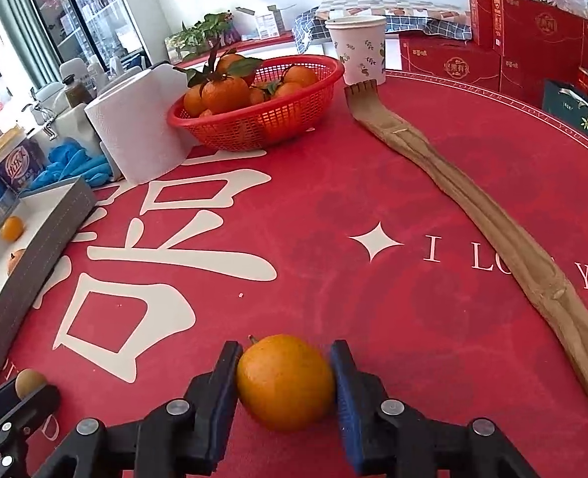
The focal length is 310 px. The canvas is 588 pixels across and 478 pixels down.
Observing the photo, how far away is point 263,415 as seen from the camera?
8.8 centimetres

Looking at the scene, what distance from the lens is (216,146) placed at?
0.255 m

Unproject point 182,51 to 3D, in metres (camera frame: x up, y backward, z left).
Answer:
(1.248, -1.641, 0.707)

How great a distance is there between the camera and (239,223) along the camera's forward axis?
20.0 cm

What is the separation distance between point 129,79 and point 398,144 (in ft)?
0.867

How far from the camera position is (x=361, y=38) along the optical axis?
278 mm

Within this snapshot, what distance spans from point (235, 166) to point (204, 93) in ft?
0.235

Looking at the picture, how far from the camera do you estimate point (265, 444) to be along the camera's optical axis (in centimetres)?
10.3

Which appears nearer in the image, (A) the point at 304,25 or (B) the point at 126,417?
(B) the point at 126,417

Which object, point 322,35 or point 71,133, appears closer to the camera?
point 71,133

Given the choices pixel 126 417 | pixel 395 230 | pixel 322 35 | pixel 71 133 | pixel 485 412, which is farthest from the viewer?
pixel 322 35

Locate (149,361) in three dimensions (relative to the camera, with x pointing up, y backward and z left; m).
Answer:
(-0.064, -0.141, 0.078)

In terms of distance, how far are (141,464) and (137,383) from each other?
0.102 m

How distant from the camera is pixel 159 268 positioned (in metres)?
0.188

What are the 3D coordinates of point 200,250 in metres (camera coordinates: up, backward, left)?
(-0.007, -0.190, 0.060)

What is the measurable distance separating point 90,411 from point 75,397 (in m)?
0.019

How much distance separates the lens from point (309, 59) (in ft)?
0.966

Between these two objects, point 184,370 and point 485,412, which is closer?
point 485,412

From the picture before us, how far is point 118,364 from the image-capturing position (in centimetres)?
14.3

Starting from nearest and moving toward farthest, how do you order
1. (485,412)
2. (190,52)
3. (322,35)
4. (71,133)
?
(485,412) < (71,133) < (322,35) < (190,52)

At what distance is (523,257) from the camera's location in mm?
126

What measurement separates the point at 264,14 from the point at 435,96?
1.564 m

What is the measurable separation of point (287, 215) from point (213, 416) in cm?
14.0
